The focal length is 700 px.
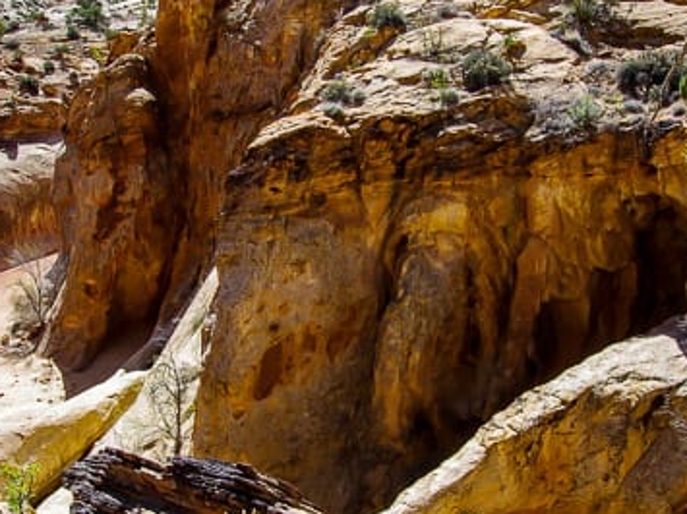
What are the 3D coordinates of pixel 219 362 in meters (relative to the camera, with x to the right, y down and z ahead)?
(-2.09, 1.78, 11.38)

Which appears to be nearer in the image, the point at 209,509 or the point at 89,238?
the point at 209,509

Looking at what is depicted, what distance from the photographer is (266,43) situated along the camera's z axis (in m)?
18.1

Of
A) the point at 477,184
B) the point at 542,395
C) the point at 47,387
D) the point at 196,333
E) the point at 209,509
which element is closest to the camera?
the point at 209,509

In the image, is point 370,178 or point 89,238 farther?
point 89,238

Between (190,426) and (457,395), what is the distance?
15.7 ft

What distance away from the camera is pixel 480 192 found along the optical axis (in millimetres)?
10818

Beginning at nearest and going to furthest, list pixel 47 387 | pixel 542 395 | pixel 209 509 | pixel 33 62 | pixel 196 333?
pixel 209 509, pixel 542 395, pixel 196 333, pixel 47 387, pixel 33 62

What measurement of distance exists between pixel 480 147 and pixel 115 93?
1338 cm

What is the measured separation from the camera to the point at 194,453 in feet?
36.3

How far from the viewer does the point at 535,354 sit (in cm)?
1056

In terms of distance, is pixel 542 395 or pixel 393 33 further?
pixel 393 33

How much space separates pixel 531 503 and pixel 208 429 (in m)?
5.31

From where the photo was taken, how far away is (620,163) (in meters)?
10.2

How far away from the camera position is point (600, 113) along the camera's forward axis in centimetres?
1046

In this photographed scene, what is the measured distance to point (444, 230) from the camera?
35.4 feet

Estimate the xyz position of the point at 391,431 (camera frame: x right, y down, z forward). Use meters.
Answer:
(0.69, 2.64, 10.28)

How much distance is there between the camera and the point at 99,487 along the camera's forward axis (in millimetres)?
5540

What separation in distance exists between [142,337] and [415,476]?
11769mm

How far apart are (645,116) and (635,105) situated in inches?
16.4

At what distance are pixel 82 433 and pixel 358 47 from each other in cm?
962

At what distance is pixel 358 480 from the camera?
10.2 metres

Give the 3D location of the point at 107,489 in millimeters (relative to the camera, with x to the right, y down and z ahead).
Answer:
(-1961, 1936, 5538)
